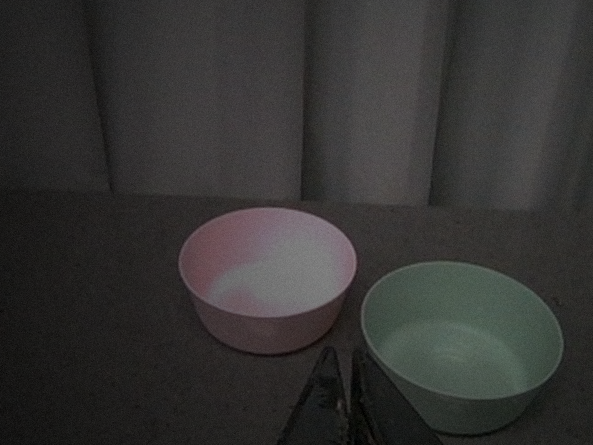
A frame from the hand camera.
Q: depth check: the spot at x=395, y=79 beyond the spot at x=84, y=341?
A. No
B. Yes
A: B. Yes
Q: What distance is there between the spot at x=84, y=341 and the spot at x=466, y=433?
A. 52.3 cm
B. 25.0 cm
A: B. 25.0 cm
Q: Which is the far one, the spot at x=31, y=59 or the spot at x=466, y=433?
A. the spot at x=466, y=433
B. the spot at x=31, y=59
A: B. the spot at x=31, y=59
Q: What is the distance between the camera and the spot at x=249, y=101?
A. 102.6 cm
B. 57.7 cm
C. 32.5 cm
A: B. 57.7 cm
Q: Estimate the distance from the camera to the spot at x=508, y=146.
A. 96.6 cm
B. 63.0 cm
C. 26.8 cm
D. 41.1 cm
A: B. 63.0 cm
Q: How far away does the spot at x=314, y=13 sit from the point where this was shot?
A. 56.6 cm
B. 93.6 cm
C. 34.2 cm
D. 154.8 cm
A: A. 56.6 cm
